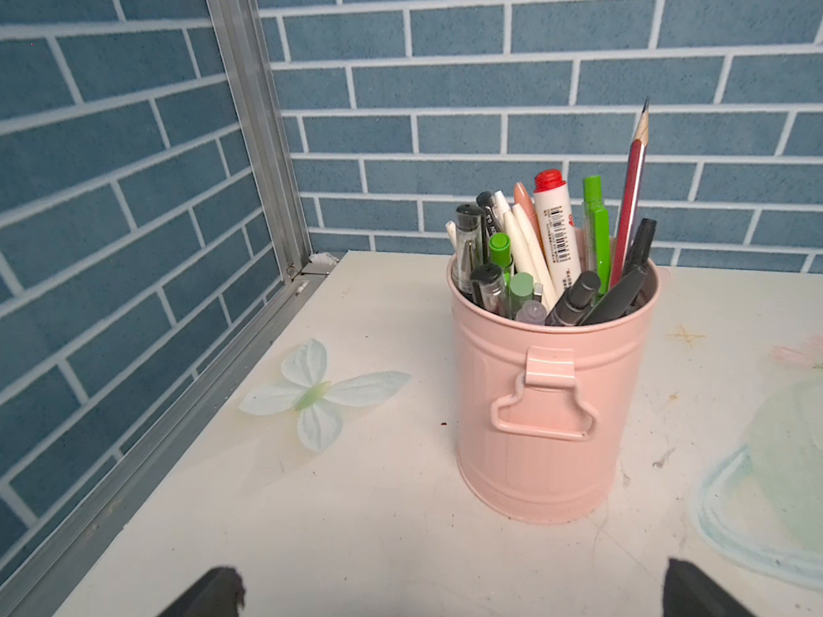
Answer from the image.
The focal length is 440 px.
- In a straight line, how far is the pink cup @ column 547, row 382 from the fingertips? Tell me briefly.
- Straight-line range from the fingertips to the pink cup @ column 547, row 382: 8.6cm.
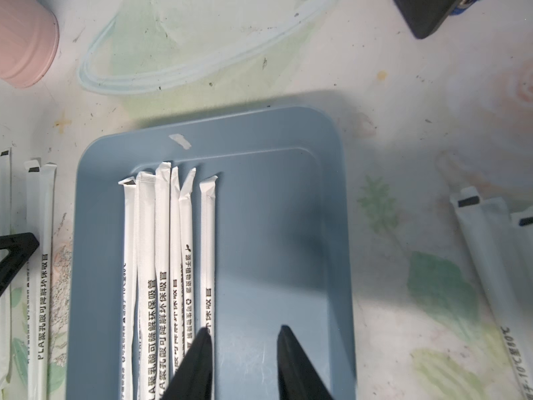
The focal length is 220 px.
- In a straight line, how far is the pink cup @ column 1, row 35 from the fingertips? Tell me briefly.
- Straight-line range from the fingertips to the pink cup @ column 1, row 35: 32.1cm.
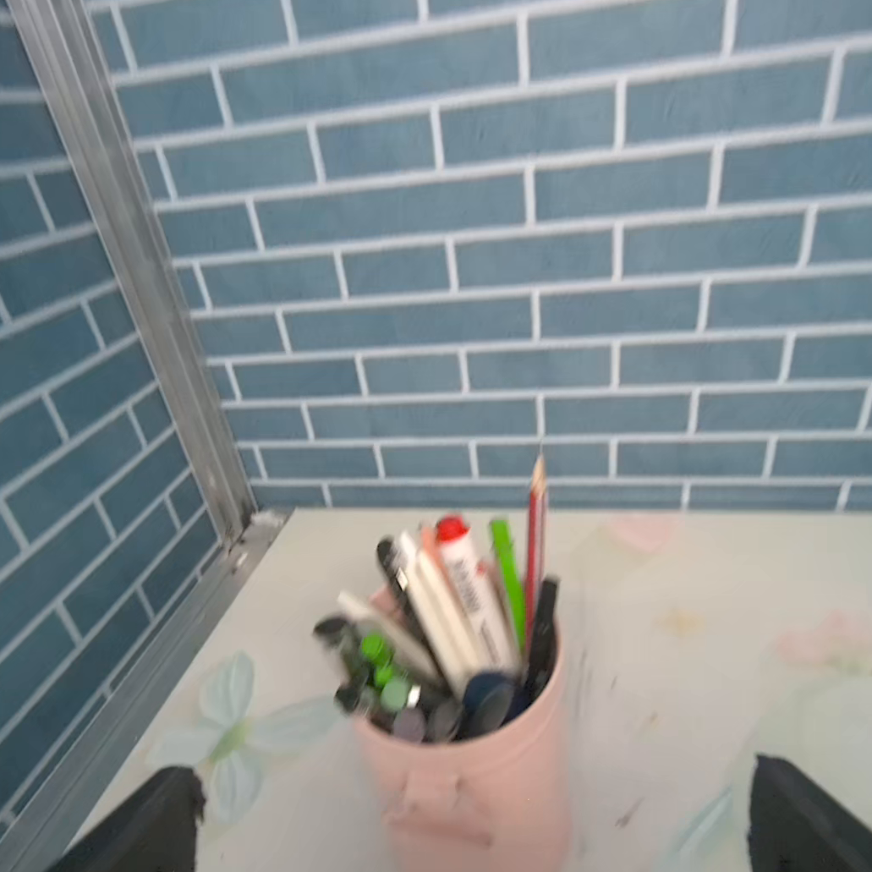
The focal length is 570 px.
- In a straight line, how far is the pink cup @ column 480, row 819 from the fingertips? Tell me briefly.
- Straight-line range from the fingertips to the pink cup @ column 480, row 819: 14.0cm.
